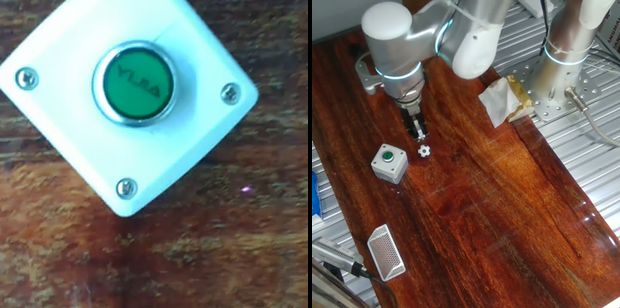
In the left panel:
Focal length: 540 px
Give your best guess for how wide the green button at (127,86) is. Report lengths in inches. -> ~0.9 in
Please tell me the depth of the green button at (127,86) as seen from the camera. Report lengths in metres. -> ~0.180 m
